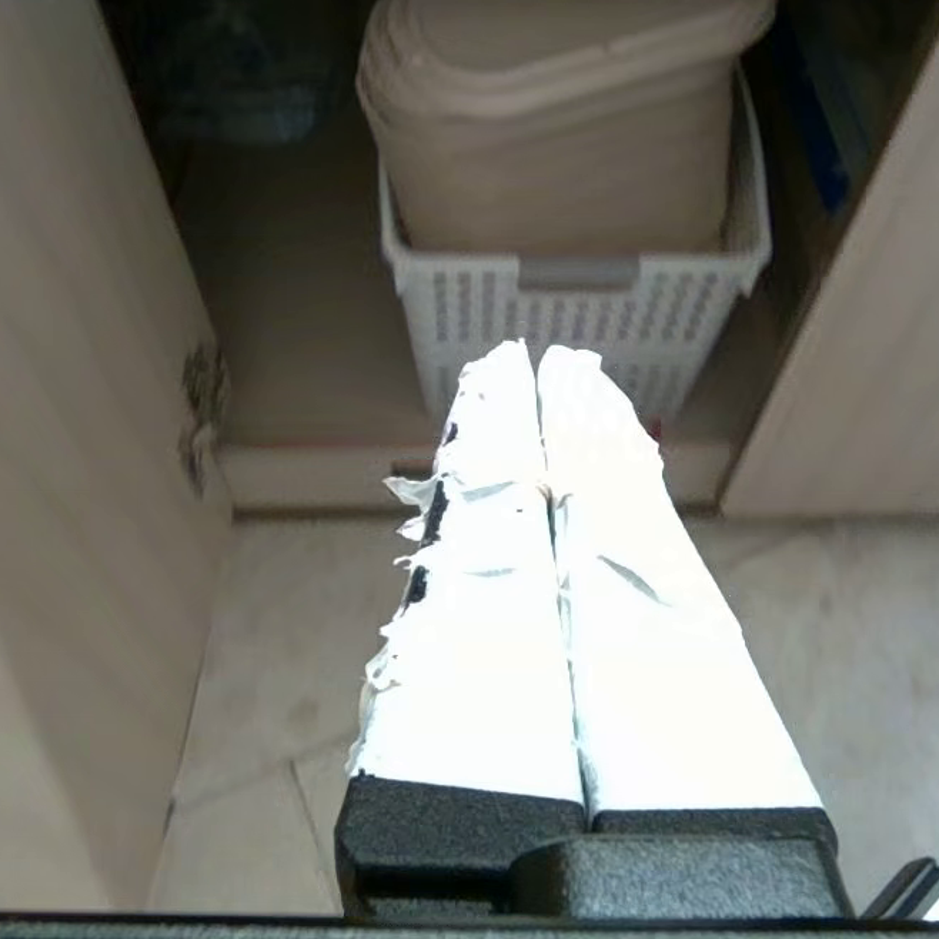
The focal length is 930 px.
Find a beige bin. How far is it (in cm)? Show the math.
Pixel: (552, 44)
Edge pixels: (362, 103), (729, 79)
Size in the image = sqrt((729 - 362)**2 + (103 - 79)**2) = 368 px
Actual size ~ 22.4 cm
Depth = focal length * actual size / size in the image = 930 * 22.4 / 368 = 56.6 cm
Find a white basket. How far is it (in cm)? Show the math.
Pixel: (635, 308)
Edge pixels: (407, 322), (769, 229)
Size in the image = sqrt((769 - 407)**2 + (322 - 229)**2) = 374 px
Actual size ~ 25.5 cm
Depth = focal length * actual size / size in the image = 930 * 25.5 / 374 = 63.4 cm
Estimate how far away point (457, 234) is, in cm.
61.9
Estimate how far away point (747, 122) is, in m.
0.645
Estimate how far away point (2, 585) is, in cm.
40.3
